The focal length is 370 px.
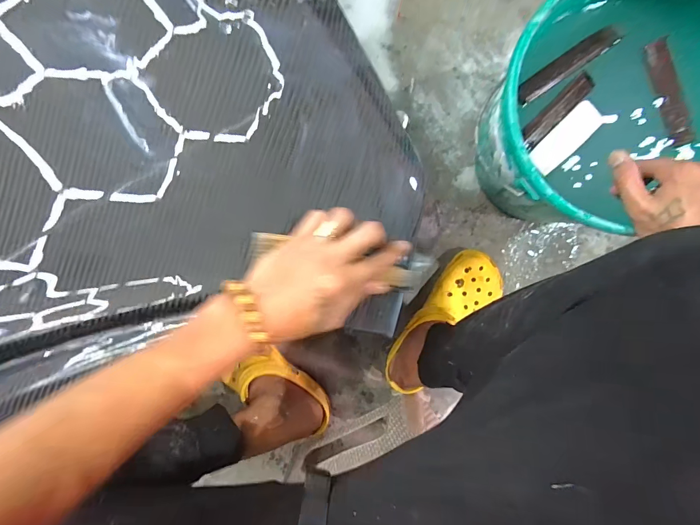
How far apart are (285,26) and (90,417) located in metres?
0.36

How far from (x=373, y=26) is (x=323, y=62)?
34.6cm

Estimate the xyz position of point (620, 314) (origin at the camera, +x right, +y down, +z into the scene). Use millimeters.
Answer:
(181, 35, 248)

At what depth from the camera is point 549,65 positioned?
0.43m

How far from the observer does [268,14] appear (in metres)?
0.35

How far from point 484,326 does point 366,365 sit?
0.35 m

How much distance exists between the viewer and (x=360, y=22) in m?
0.62

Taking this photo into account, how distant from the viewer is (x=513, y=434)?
0.901ft

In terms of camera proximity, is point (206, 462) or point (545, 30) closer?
point (545, 30)

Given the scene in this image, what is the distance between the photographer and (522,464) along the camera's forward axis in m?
0.27

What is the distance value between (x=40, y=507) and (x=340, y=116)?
1.195 feet

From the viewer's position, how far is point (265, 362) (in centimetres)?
60.1

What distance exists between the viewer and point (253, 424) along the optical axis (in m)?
0.53

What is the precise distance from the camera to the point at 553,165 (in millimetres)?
424

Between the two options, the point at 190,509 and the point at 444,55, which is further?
the point at 444,55

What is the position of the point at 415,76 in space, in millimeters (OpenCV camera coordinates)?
(110, -314, 623)

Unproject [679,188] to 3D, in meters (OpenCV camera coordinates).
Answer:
(0.301, -0.068, 0.338)

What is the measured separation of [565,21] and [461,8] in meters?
0.25

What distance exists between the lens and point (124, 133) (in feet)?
1.16

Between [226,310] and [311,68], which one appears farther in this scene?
[311,68]

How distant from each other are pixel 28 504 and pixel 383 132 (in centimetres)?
37.9

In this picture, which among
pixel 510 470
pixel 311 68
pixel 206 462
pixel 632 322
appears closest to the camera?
pixel 632 322

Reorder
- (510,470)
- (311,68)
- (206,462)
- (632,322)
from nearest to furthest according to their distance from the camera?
(632,322) < (510,470) < (311,68) < (206,462)
